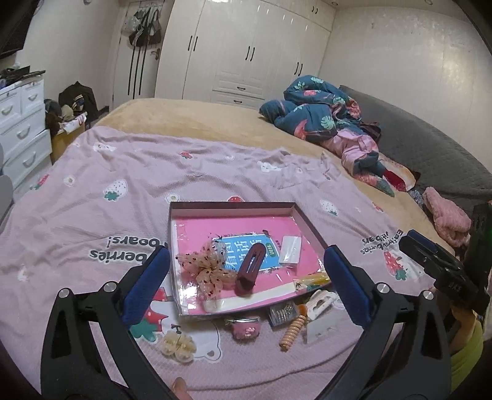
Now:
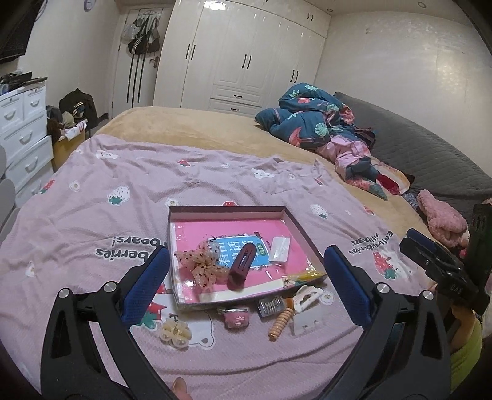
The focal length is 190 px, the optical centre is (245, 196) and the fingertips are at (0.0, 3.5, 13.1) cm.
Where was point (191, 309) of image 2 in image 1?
[195, 320]
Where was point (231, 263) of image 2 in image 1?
[238, 266]
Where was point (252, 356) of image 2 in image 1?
[263, 368]
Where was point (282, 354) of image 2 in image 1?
[294, 365]
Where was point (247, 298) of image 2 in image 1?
[257, 305]
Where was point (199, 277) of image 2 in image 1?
[204, 284]
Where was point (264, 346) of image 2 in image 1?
[275, 357]
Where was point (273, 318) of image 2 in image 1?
[285, 327]
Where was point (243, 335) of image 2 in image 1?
[253, 346]
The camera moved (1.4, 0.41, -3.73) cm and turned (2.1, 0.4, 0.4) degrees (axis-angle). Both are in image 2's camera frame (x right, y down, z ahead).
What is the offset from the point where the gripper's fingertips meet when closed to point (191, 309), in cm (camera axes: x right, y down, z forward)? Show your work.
In image 1: (195, 320)
Lens distortion: too large to triangulate
Depth by eye ≈ 23.9 cm
Right of the camera ≈ -8.2 cm
Down from the camera ≈ 17.0 cm
Offset = (right, down, depth) - fingertips = (-8.2, 17.0, 23.9) - (0.0, 3.5, 13.1) = (-8.2, 13.5, 10.8) cm
Would the fingertips close on that exact spot? no
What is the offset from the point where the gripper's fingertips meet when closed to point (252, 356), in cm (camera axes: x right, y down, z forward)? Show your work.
In image 1: (263, 368)
Lens distortion: too large to triangulate
Depth by eye ≈ 20.4 cm
Right of the camera ≈ 1.0 cm
Down from the camera ≈ 23.5 cm
Offset = (right, down, depth) - fingertips = (1.0, 23.5, 20.4) - (0.0, 3.5, 13.1) = (1.0, 20.0, 7.3) cm
Would the fingertips close on that exact spot? no
